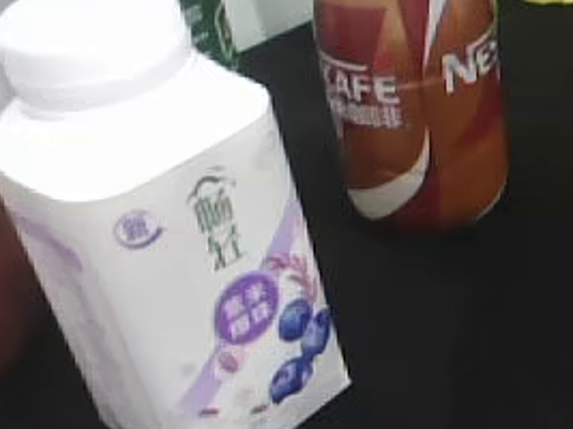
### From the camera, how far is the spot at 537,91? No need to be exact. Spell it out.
forty-one centimetres

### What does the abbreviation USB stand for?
Universal Serial Bus

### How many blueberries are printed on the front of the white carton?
Three

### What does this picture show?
It shows a white drink carton with blueberries printed on it and a brown Nescafe bottle on a black surface.

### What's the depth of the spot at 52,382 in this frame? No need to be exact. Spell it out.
thirty-two centimetres

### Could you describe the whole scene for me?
A white carton with a white cap stands tilted in the view on a black surface, decorated with purple shapes, blueberries and Chinese characters. Behind it to the right is a brown and red Nescafe bottle. Parts of a green and white item and something yellow show along the top edge.

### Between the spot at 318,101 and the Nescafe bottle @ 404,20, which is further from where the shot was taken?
the spot at 318,101

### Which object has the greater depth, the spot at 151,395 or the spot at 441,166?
the spot at 441,166

